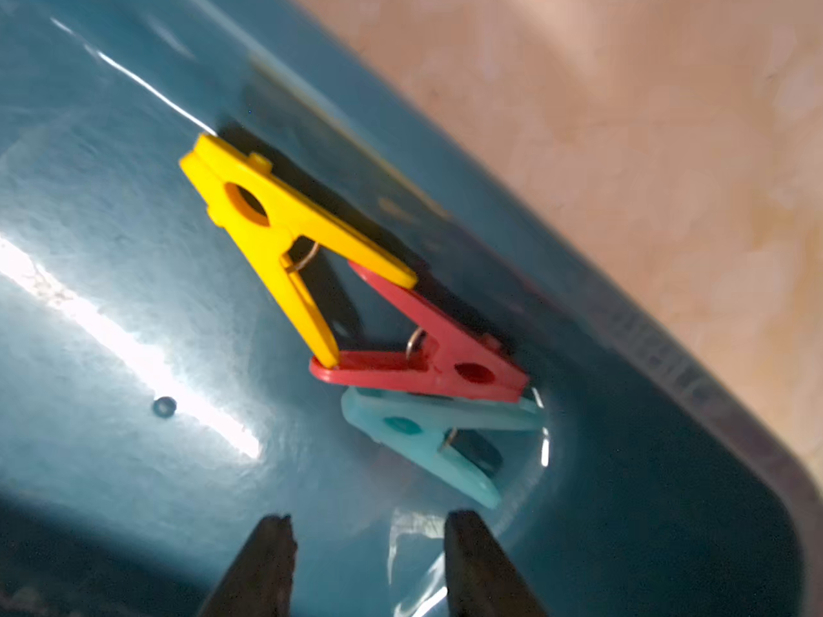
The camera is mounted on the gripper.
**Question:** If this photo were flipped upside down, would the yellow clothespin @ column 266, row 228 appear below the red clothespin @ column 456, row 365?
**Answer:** yes

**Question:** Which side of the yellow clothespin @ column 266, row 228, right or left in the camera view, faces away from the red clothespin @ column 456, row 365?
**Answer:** left

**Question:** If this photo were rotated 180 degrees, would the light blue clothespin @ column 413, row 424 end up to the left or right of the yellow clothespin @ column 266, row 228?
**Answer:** left

